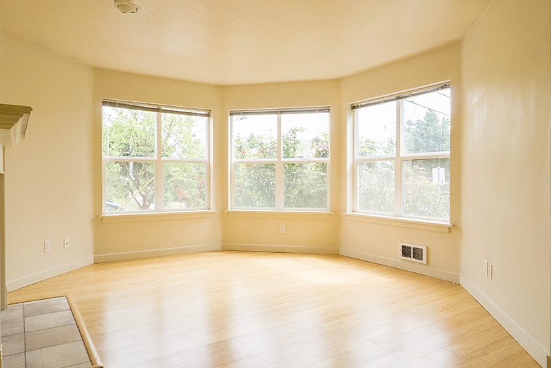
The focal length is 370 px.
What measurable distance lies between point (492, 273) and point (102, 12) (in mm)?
3750

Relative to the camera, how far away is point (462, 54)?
11.9ft

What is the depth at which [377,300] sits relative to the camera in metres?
3.22

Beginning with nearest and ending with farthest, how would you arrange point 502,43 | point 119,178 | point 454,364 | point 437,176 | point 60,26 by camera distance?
point 454,364 → point 502,43 → point 60,26 → point 437,176 → point 119,178

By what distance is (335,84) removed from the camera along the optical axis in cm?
510

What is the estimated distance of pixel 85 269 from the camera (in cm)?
433

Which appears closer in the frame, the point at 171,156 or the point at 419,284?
the point at 419,284

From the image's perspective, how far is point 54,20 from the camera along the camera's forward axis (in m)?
3.17

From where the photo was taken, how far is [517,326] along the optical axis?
242 centimetres

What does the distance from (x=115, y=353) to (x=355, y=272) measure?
2.69 meters

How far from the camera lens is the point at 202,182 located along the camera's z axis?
17.6 feet

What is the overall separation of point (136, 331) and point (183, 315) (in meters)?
0.39

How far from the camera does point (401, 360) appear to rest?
2.14 m

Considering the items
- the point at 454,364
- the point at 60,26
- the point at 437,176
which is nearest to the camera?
the point at 454,364

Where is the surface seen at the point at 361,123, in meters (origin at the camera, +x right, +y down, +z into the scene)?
(1.16, -0.81, 4.95)

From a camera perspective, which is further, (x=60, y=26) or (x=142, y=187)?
(x=142, y=187)

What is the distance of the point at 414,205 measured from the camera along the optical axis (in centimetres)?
426

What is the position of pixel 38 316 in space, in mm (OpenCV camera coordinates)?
(-1811, 1012, 2814)

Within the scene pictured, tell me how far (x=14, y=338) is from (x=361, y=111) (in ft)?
14.1

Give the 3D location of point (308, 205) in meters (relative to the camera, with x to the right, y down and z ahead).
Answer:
(0.48, 0.30, 5.28)

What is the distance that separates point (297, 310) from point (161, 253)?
2.70 meters

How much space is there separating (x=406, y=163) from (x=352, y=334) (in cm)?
243

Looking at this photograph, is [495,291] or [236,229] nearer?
[495,291]
